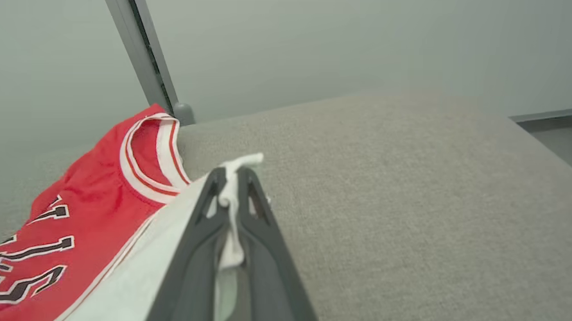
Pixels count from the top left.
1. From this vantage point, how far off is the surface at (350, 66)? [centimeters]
66.5cm
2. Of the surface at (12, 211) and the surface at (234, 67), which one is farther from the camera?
the surface at (234, 67)
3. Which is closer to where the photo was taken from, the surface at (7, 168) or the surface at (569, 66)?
the surface at (7, 168)
